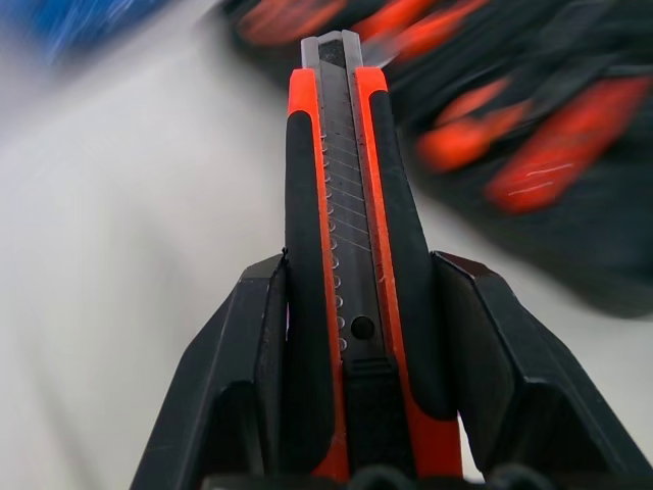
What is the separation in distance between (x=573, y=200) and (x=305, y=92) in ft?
0.402

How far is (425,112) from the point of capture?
0.623 ft

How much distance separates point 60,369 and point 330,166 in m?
0.139

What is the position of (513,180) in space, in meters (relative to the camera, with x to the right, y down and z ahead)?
(0.080, -0.029, 0.170)

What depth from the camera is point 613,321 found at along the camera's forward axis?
0.491ft

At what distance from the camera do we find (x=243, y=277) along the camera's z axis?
0.263 ft

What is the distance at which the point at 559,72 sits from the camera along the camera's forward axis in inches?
8.00

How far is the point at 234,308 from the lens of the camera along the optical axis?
0.231 feet

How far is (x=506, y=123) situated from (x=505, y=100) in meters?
0.016

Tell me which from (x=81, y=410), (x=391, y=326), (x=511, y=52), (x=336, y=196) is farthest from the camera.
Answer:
(x=511, y=52)

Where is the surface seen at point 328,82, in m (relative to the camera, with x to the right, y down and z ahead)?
(0.001, -0.055, 0.133)

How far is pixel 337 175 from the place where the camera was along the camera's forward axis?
110mm

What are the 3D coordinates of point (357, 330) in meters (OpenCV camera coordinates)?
(0.007, 0.018, 0.086)

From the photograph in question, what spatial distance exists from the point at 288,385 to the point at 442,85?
6.88 inches

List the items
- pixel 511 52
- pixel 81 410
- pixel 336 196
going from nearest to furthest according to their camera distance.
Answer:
1. pixel 336 196
2. pixel 81 410
3. pixel 511 52

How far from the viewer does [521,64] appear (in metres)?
0.207

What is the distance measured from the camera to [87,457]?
0.142 m

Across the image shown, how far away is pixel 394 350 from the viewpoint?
0.080 meters

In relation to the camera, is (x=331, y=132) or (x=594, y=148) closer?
(x=331, y=132)

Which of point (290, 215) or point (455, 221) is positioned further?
point (455, 221)

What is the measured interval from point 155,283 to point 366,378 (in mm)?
131

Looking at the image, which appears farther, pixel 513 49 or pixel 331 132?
pixel 513 49

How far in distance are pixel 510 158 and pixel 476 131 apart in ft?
0.066
